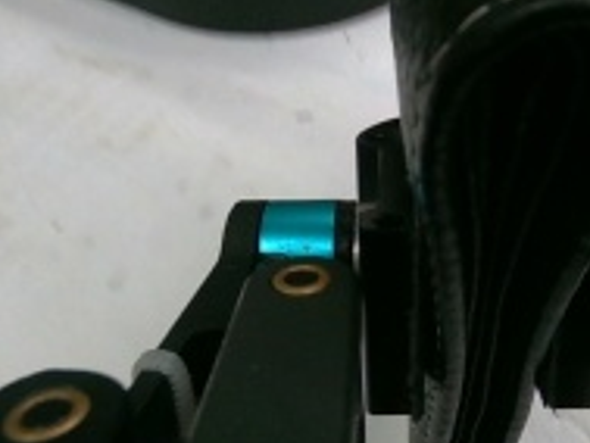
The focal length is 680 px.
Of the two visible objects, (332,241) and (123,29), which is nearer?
(332,241)

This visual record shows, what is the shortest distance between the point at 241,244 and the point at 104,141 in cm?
15.9

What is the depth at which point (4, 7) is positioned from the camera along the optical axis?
1.003 feet

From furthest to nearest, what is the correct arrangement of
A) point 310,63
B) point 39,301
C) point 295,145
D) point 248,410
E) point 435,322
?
point 310,63, point 295,145, point 39,301, point 435,322, point 248,410

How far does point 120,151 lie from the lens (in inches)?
9.30

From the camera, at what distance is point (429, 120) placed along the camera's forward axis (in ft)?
0.193

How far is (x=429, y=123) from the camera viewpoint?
0.194 feet

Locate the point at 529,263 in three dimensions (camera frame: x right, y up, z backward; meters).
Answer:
(0.026, -0.005, -0.071)

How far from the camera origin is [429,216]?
67 millimetres

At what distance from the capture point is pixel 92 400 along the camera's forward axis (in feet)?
0.211

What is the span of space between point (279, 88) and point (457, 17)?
19.6cm

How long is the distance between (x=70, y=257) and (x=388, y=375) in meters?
0.139

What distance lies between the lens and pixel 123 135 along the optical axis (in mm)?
241

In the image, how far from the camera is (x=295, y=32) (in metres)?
0.267

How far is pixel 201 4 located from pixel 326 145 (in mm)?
84

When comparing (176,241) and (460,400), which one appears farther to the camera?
(176,241)

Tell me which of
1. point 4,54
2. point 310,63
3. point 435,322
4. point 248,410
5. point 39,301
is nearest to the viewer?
point 248,410

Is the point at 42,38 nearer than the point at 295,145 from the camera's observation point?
No

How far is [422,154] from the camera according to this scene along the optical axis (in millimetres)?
62

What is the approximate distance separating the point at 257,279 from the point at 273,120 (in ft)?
0.531

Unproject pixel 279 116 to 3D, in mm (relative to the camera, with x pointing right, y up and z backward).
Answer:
(-4, 36, -237)

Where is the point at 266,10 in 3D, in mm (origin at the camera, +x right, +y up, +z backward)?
(-10, 79, -259)

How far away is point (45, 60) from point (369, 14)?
12.6 centimetres
